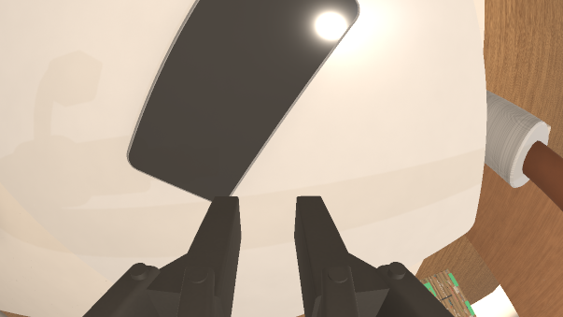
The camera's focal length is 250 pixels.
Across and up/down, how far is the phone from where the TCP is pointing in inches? left: 0.6 inches, up: 2.0 inches
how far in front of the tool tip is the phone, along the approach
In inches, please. 2.2 inches
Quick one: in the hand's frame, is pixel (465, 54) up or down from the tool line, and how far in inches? up: 3.3 inches
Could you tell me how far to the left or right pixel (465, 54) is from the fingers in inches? right: 5.8 inches
